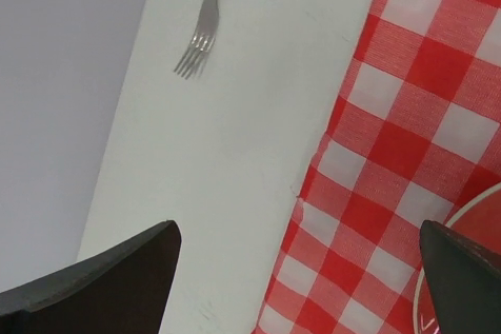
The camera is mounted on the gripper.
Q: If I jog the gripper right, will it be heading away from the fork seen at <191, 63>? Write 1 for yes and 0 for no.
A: 1
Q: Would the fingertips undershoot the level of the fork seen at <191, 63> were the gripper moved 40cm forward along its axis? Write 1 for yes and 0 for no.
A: 0
